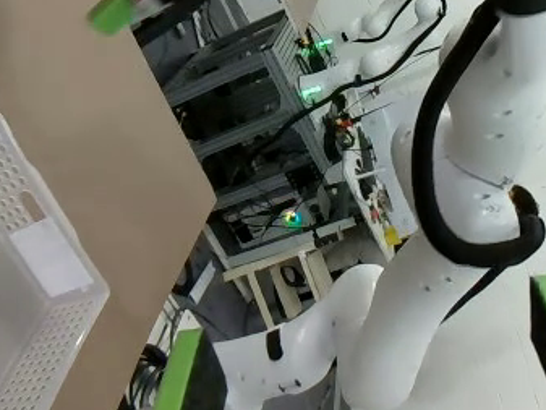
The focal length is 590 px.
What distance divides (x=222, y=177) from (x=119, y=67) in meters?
1.999

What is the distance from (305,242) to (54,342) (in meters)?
2.293

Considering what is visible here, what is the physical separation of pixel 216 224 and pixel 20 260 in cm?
236.5

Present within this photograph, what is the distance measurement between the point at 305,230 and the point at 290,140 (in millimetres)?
448

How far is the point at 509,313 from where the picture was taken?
3.284 meters

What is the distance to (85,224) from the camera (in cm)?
69.9

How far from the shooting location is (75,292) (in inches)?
23.16

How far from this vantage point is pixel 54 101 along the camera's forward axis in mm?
707

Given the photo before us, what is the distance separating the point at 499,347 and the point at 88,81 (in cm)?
295.6

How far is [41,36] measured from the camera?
2.343 feet

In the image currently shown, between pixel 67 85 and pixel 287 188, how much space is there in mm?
2024

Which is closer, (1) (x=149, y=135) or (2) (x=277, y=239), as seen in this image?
(1) (x=149, y=135)

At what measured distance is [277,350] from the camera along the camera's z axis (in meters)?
0.890

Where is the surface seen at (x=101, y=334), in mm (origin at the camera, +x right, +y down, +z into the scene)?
(-202, 152, 661)

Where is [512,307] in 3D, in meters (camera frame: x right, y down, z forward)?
(1.423, 0.642, 3.318)

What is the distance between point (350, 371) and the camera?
0.827 metres

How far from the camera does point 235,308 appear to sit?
2909mm

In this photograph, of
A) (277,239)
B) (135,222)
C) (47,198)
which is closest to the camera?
(47,198)

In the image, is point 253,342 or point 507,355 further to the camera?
point 507,355

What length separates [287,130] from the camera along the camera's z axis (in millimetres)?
2670

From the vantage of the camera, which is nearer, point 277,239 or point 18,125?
point 18,125

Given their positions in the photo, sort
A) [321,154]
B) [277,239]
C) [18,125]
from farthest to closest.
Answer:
[277,239] > [321,154] > [18,125]

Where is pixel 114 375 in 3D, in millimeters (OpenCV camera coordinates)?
(-187, 198, 654)
